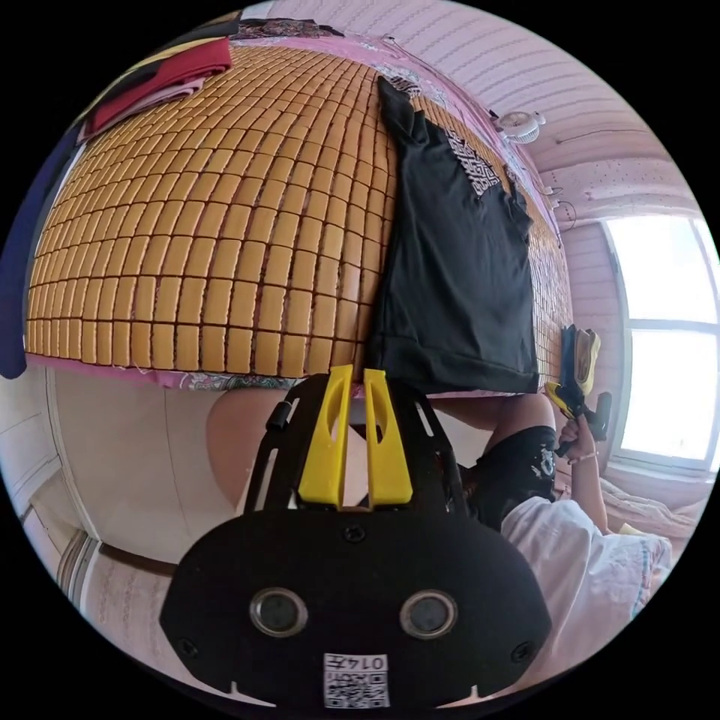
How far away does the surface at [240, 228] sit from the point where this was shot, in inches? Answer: 7 inches
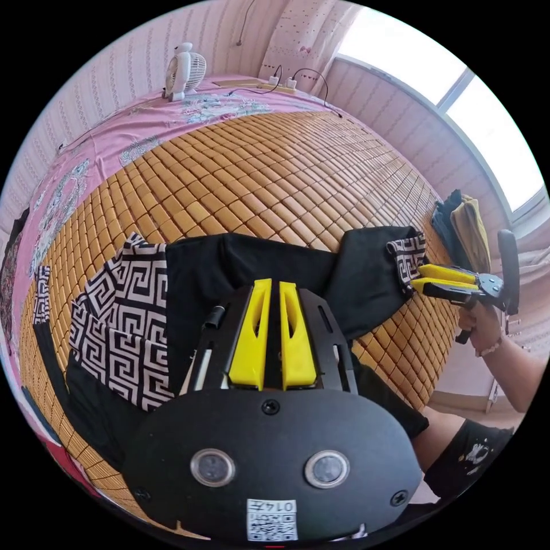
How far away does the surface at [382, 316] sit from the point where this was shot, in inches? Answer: 9 inches
